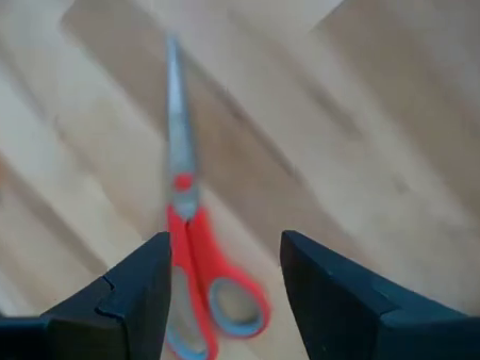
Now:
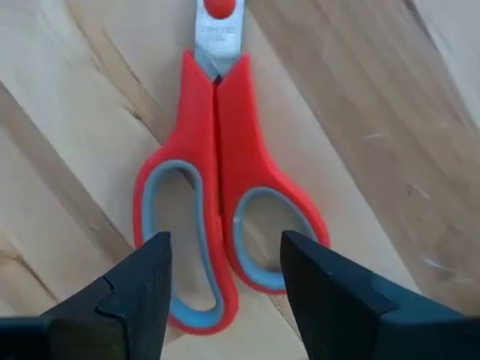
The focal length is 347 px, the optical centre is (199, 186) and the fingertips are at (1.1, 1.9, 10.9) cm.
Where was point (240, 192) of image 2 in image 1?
[210, 279]
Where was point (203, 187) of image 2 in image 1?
[187, 277]
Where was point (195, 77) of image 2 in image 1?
[175, 220]
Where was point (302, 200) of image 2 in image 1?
[251, 286]
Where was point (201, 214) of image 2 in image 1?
[188, 297]
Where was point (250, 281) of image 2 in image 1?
[226, 332]
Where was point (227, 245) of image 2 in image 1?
[207, 310]
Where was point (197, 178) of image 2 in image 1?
[182, 273]
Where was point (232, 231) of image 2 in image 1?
[209, 303]
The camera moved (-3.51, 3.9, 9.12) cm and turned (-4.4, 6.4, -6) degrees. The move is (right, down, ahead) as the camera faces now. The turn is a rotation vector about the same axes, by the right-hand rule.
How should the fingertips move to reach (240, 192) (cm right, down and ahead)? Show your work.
Match in image 1: (210, 279)
Lens distortion: small
Corrected for the turn = (210, 279) rotated by (4.4, -6.4, 6) degrees = (163, 250)
Shift in x = 163 − 240 = -77 px
Pixels from centre = 163 − 199 = -36 px
Depth = (focal length × move right − pixels from centre × move ahead) ÷ shift = (347 × (-3.51) − (-36) × 9.12) ÷ (-77) = (-1217.97 − (-328.32)) ÷ (-77) = -889.65 ÷ (-77) = 11.6 cm
Right of the camera = (x − centre x) × depth ÷ focal length = (240 − 199) × 11.6 ÷ 347 = 1.4 cm
Down from the camera = (y − centre y) × depth ÷ focal length = (192 − 186) × 11.6 ÷ 347 = 0.2 cm
From the fingertips = (right, down, depth) − fingertips = (1.4, 0.2, 11.6) − (1.1, 1.9, 10.9) = (0.3, -1.7, 0.7) cm
Is that point where the fingertips would close? maybe
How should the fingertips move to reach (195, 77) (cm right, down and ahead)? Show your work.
Match in image 1: (175, 220)
Lens distortion: small
Corrected for the turn = (175, 220) rotated by (4.4, -6.4, 6) degrees = (134, 189)
Shift in y = 189 − 77 = 112 px
Pixels from centre = 189 − 186 = 3 px
Depth = (focal length × move down − pixels from centre × move ahead) ÷ shift = (347 × 3.9 − 3 × 9.12) ÷ 112 = (1353.3 − 27.36) ÷ 112 = 1325.94 ÷ 112 = 11.8 cm
Right of the camera = (x − centre x) × depth ÷ focal length = (195 − 199) × 11.8 ÷ 347 = -0.1 cm
Down from the camera = (y − centre y) × depth ÷ focal length = (77 − 186) × 11.8 ÷ 347 = -3.7 cm
From the fingertips = (right, down, depth) − fingertips = (-0.1, -3.7, 11.8) − (1.1, 1.9, 10.9) = (-1.2, -5.6, 0.9) cm
Is that point where the fingertips would close? no
